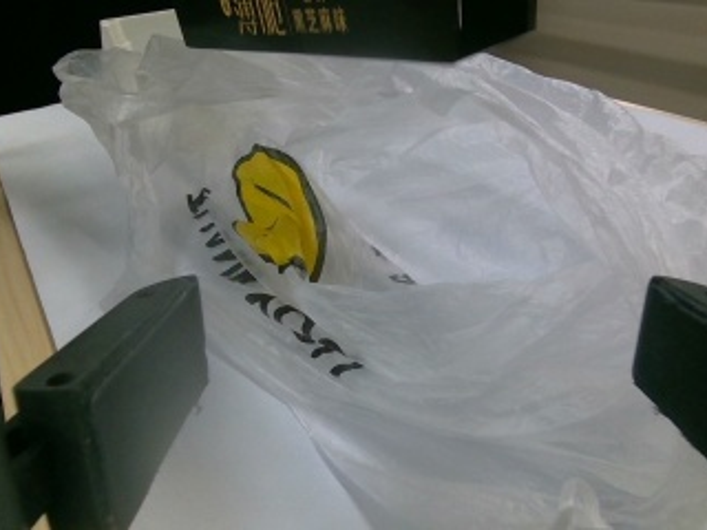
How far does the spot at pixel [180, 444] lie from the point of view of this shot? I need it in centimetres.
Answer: approximately 19.8 cm
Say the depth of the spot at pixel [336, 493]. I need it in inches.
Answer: approximately 6.9 in
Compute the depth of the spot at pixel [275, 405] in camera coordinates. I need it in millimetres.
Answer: approximately 209 mm
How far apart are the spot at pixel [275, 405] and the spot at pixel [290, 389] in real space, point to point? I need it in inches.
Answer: approximately 0.4 in
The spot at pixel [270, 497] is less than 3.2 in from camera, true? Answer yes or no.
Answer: no
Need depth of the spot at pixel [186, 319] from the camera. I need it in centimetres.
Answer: approximately 8.6 cm
